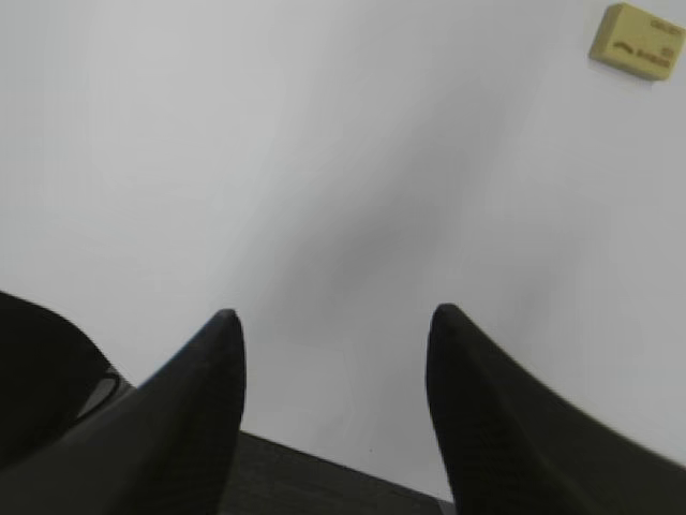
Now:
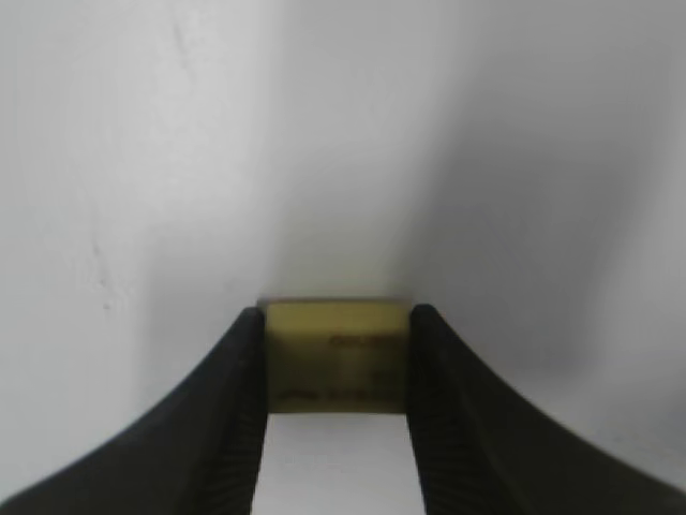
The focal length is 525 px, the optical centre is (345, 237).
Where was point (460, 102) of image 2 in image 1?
out of view
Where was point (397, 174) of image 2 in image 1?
out of view
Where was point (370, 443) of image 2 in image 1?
[602, 119]
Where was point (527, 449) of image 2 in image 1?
on the gripper
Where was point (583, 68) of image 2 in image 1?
out of view
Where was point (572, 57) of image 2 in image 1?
out of view
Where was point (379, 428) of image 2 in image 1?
[612, 109]
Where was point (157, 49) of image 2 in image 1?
out of view
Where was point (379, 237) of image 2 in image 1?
out of view
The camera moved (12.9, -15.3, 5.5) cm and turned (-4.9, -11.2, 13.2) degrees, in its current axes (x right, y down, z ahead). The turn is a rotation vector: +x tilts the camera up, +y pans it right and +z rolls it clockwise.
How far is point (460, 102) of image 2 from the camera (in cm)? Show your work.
In image 1: out of view, so can't triangulate
Depth by eye ≈ 10.9 cm
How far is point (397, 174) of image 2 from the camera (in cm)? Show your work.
In image 1: out of view, so can't triangulate
Depth by eye ≈ 11.5 cm
